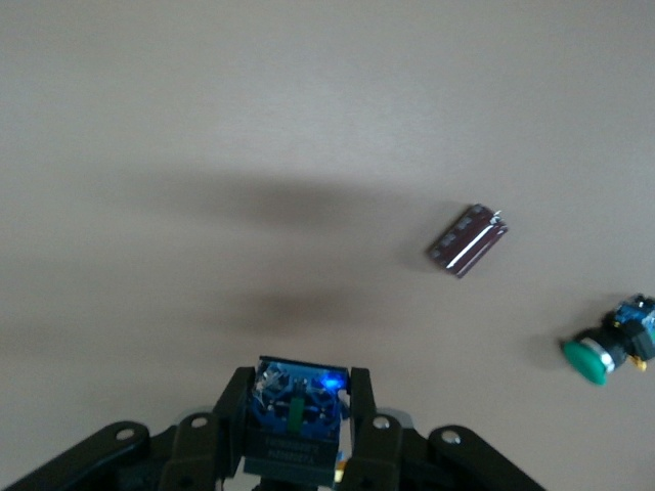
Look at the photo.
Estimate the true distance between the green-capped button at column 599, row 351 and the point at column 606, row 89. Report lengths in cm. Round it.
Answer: 20 centimeters.
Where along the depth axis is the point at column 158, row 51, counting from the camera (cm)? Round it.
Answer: 27 centimeters.
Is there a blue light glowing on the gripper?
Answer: Yes, a small blue light is glowing on it.
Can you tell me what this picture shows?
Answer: A black gripper with an electronic module between its arms is above a plain surface holding a dark cylindrical component and a round-capped push button.
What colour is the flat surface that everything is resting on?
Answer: The surface is a plain grey.
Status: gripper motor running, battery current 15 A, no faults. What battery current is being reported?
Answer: 15 A
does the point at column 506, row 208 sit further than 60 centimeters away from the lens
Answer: No.
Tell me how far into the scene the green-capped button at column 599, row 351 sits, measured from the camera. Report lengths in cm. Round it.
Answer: 30 centimeters.
